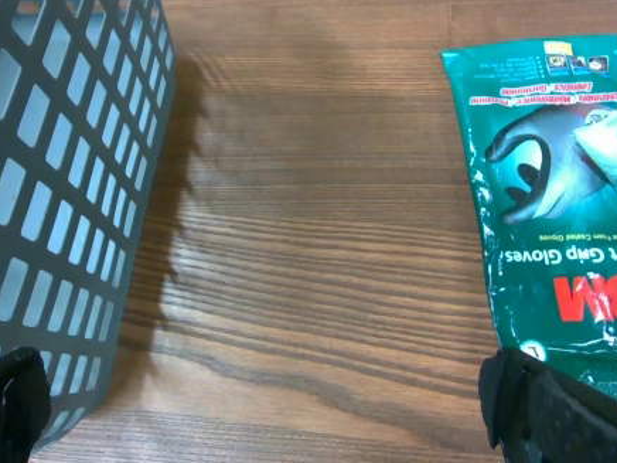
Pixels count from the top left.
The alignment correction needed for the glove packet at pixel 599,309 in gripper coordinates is 0.22 m right and 0.12 m down.
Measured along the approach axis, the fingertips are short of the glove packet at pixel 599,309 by 0.17 m.
